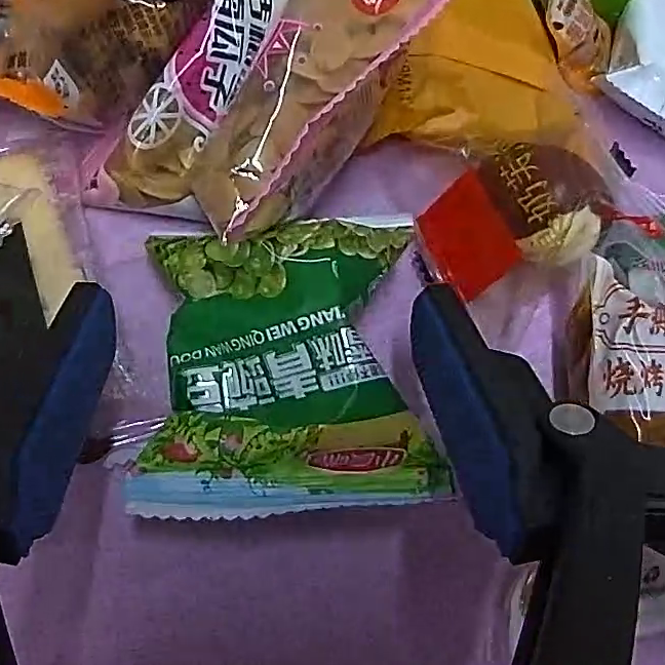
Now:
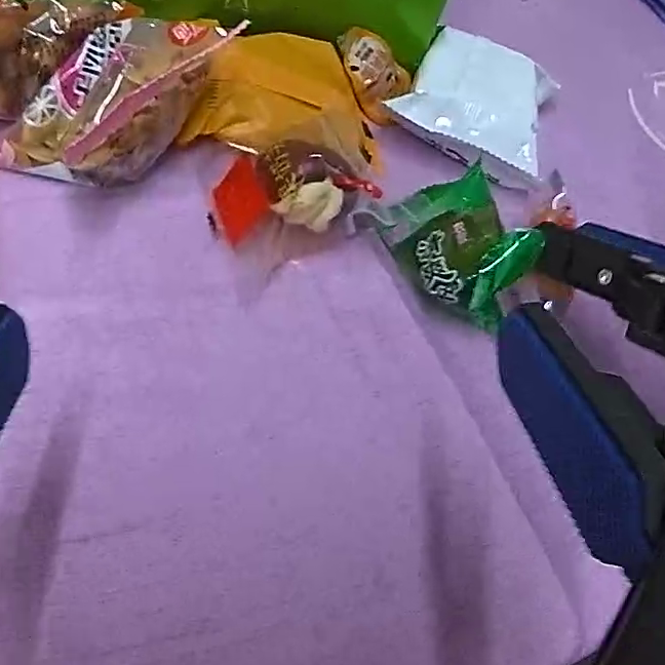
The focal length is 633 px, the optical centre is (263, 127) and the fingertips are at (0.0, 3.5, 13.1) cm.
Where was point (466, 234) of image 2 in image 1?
out of view
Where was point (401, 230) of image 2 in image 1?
out of view
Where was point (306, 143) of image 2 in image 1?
[552, 150]
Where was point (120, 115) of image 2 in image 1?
[293, 132]
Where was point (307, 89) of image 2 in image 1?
[517, 62]
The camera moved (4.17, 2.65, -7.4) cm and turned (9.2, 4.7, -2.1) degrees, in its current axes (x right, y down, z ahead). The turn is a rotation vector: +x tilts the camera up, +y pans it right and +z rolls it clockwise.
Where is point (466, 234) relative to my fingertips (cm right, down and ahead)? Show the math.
Match in image 1: out of view, so can't triangulate
Depth ≈ 20.8 cm
Right of the camera ≈ 7.0 cm
Down from the camera ≈ 3.7 cm
Offset = (right, down, depth) - fingertips = (7.0, 3.7, 20.8) - (0.0, 3.5, 13.1) = (7.0, 0.2, 7.7) cm
Between the fingers? no
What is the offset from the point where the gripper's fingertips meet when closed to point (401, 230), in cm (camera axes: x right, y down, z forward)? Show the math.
Match in image 1: out of view, so can't triangulate
Depth ≈ 21.8 cm
Right of the camera ≈ 4.9 cm
Down from the camera ≈ 3.6 cm
Offset = (right, down, depth) - fingertips = (4.9, 3.6, 21.8) - (0.0, 3.5, 13.1) = (4.9, 0.1, 8.7) cm
Between the fingers? no
